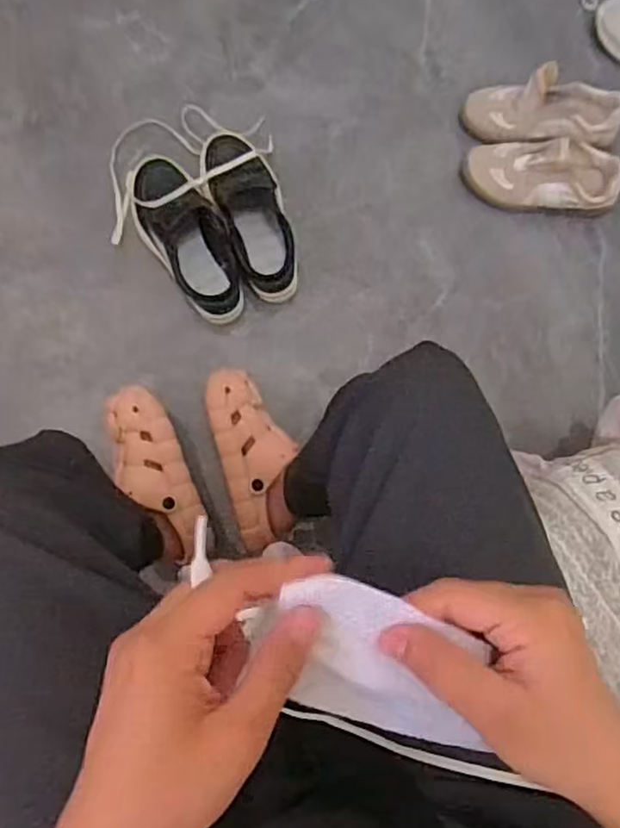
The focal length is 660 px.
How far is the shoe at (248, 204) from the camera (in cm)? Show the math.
Edge pixels: (221, 131), (288, 300)
Physical size across the view ≈ 25.8 cm
Size in pixels = √((288 - 221)² + (300 - 131)²) = 182 px
Distance = focal length × physical size / size in pixels = 660 × 25.8 / 182 = 93.6 cm
